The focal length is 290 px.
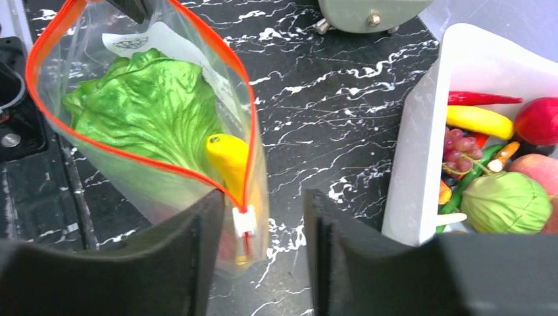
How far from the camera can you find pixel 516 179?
0.375m

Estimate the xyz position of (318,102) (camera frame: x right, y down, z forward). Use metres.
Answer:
(0.066, -0.100, 0.486)

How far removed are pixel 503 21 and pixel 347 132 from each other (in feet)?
1.201

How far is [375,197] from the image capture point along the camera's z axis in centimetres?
43.8

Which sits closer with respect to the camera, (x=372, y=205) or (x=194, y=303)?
(x=194, y=303)

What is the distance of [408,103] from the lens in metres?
0.474

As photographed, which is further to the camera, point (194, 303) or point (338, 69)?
point (338, 69)

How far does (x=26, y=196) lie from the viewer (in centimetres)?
35.5

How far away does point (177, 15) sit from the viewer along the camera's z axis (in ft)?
0.665

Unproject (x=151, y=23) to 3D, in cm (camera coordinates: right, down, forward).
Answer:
(-9.6, -10.2, 21.1)

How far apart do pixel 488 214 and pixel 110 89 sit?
450 millimetres

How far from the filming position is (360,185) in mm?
442

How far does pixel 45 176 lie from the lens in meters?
0.369

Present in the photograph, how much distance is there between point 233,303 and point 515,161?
493mm

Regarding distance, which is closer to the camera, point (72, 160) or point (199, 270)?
point (199, 270)

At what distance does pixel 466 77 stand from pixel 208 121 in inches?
17.15

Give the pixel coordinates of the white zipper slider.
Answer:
[245, 220]

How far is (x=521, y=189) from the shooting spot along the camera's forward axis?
363 millimetres
